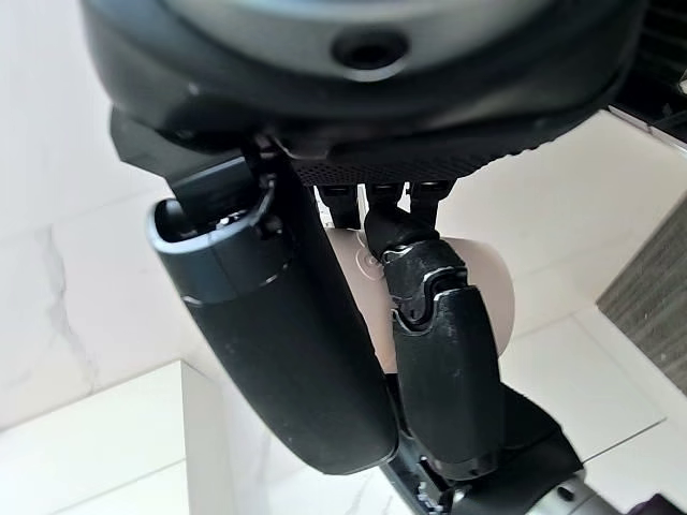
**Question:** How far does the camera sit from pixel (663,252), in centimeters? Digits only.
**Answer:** 83.4

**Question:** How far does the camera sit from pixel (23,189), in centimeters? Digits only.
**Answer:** 41.7

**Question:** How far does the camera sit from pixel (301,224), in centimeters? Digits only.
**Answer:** 8.5

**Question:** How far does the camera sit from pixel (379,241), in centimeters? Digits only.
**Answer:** 12.8

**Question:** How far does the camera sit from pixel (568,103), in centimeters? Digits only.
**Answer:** 6.9

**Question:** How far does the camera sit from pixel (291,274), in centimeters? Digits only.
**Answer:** 8.5

